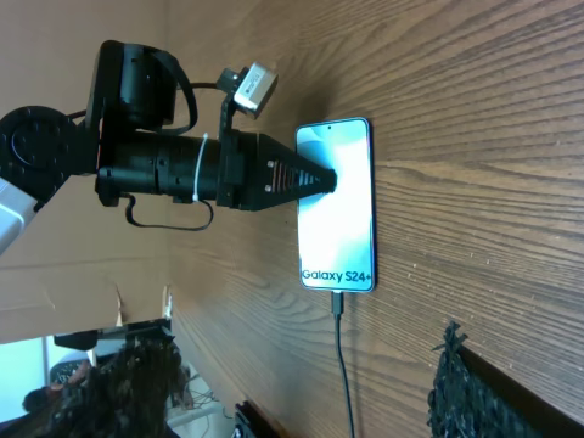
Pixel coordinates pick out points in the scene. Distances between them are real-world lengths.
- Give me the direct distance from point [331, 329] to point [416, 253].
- Around 147 mm.
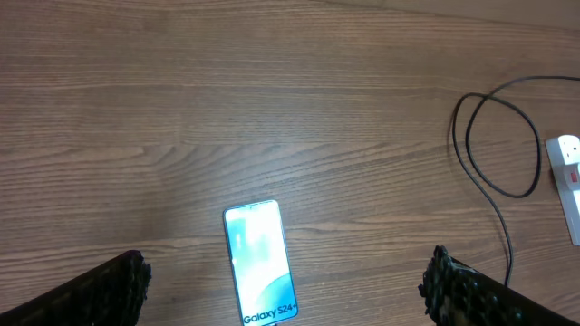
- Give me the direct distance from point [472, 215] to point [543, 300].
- Around 192 mm.
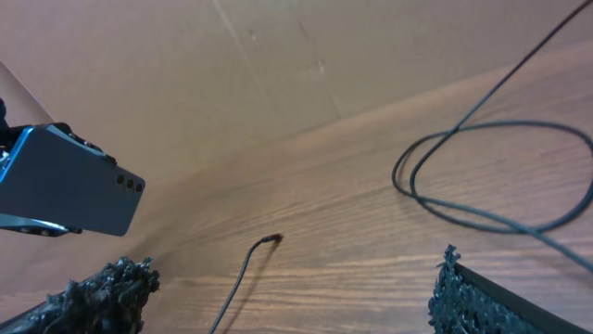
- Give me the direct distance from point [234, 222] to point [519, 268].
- Around 378 mm.
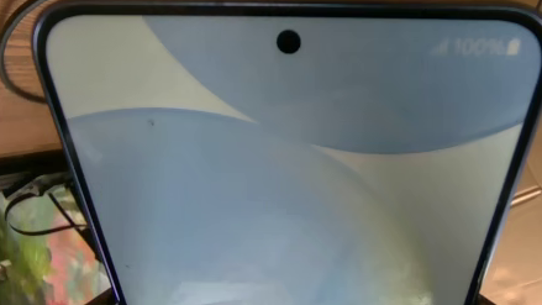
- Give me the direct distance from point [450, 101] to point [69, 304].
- Around 1592 mm.
